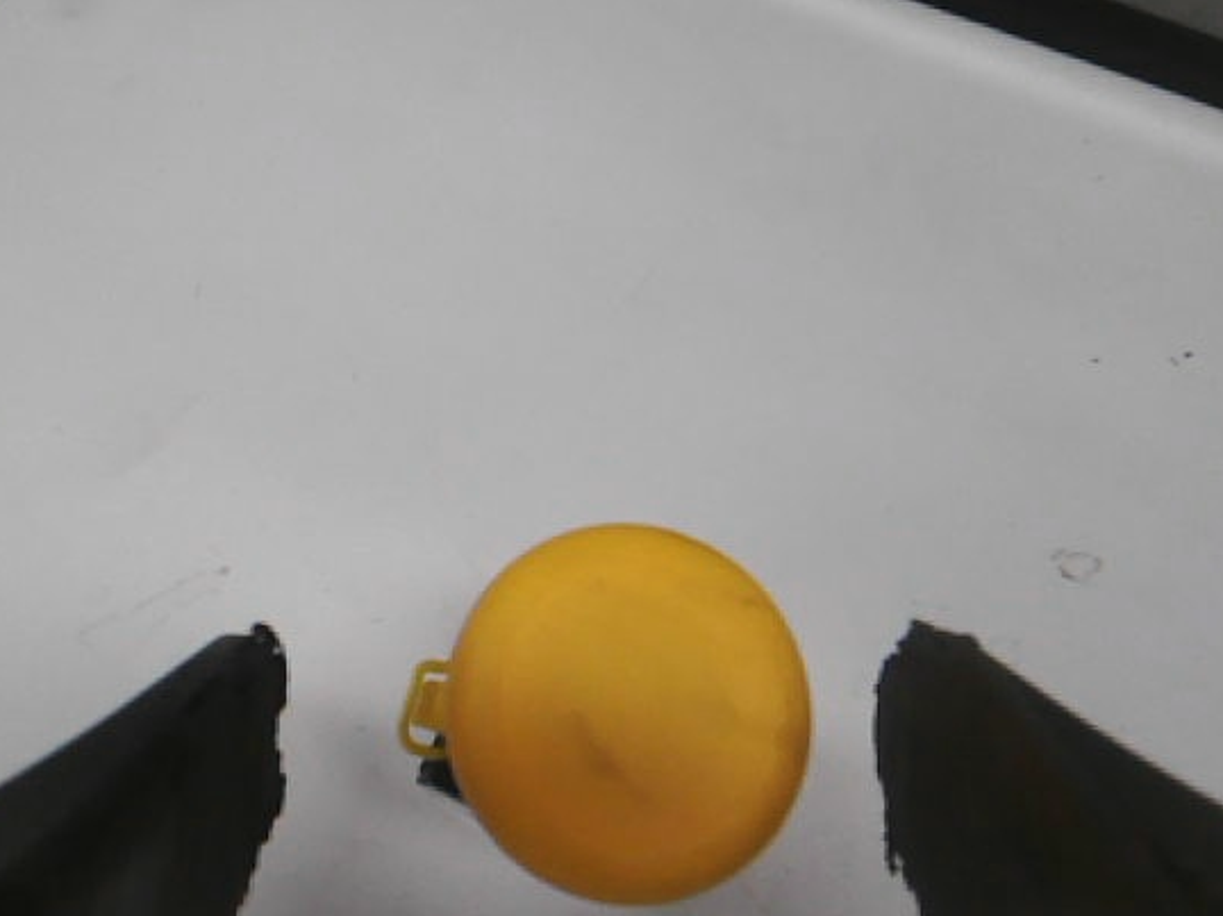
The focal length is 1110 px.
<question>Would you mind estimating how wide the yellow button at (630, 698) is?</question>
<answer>A gripper closing on the yellow button at (630, 698) needs an opening of about 3.8 centimeters.</answer>
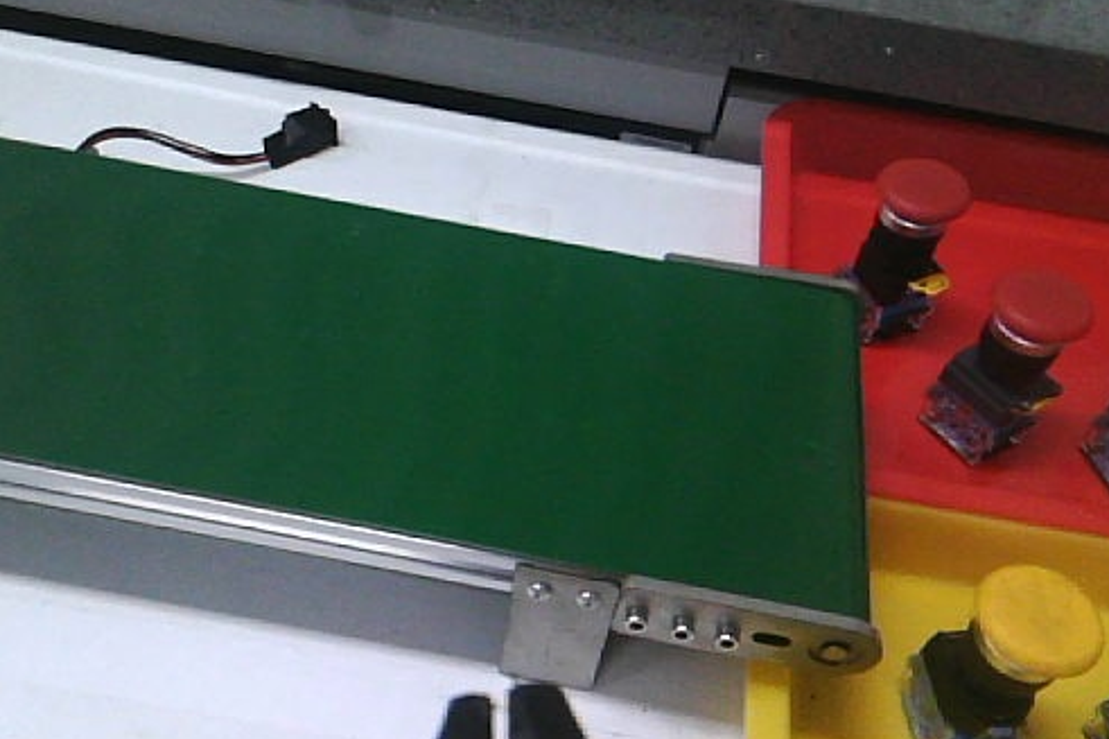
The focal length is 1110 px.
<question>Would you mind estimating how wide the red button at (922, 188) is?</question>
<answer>A gripper closing on the red button at (922, 188) needs an opening of about 3.5 centimeters.</answer>
